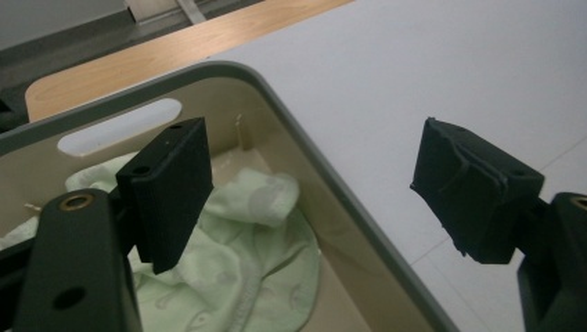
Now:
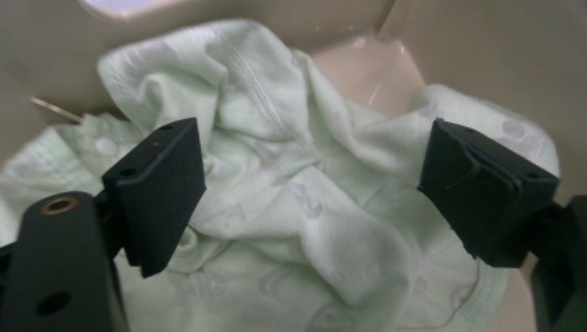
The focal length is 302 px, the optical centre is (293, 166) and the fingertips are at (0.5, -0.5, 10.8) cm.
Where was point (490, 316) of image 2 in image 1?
[311, 305]
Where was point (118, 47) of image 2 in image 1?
[78, 171]
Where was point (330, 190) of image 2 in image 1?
[198, 234]
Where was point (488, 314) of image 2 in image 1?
[309, 304]
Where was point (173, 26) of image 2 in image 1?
[109, 157]
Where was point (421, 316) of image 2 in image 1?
[269, 314]
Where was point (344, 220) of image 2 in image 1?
[204, 250]
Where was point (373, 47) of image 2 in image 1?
[239, 154]
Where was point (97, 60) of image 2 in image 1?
[66, 179]
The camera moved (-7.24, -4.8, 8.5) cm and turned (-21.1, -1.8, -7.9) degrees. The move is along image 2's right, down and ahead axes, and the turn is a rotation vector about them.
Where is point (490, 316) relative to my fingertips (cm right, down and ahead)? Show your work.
In image 1: (311, 305)
Lens distortion: small
Without the rotation = (311, 305) rotated by (21.1, 1.8, 7.9) degrees = (308, 187)
Parallax in x = 308 - 490 = -182 px
Pixels from centre = 308 - 293 = 15 px
Depth = (focal length * move right - pixels from centre * move ahead) / parallax = (302 * (-7.24) - 15 * 8.5) / (-182) = (-2186.48 - 127.5) / (-182) = -2313.98 / (-182) = 12.7 cm
Right of the camera = (x - centre x) * depth / focal length = (490 - 293) * 12.7 / 302 = 8.3 cm
Down from the camera = (y - centre y) * depth / focal length = (316 - 166) * 12.7 / 302 = 6.3 cm
From the fingertips = (right, down, depth) - fingertips = (8.3, 6.3, 12.7) - (0.5, -0.5, 10.8) = (7.8, 6.8, 1.9) cm
Would the fingertips close on that exact spot? no
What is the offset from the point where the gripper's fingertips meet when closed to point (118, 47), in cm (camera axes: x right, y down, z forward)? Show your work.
In image 1: (78, 171)
Lens distortion: small
Without the rotation = (78, 171) rotated by (21.1, 1.8, 7.9) degrees = (84, 25)
Parallax in x = 84 - 118 = -34 px
Pixels from centre = 84 - 293 = -209 px
Depth = (focal length * move right - pixels from centre * move ahead) / parallax = (302 * (-7.24) - (-209) * 8.5) / (-34) = (-2186.48 - (-1776.5)) / (-34) = -409.98 / (-34) = 12.1 cm
Right of the camera = (x - centre x) * depth / focal length = (118 - 293) * 12.1 / 302 = -7.0 cm
Down from the camera = (y - centre y) * depth / focal length = (47 - 166) * 12.1 / 302 = -4.8 cm
From the fingertips = (right, down, depth) - fingertips = (-7.0, -4.8, 12.1) - (0.5, -0.5, 10.8) = (-7.5, -4.3, 1.3) cm
Would the fingertips close on that exact spot? no
